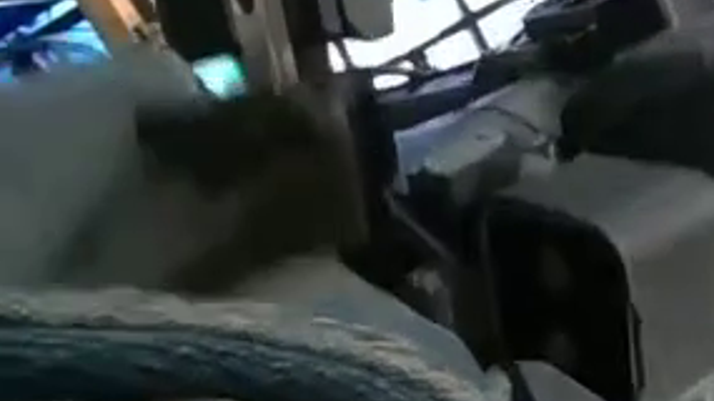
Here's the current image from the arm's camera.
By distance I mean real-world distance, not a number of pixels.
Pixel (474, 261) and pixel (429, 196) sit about 0.7 inches from each other.
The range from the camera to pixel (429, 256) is 7.2 inches.
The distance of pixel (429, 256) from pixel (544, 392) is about 3.7 inches.
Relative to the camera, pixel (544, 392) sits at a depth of 3.6 inches.
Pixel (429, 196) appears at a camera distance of 7.3 inches.
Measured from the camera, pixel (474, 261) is 7.3 inches away.
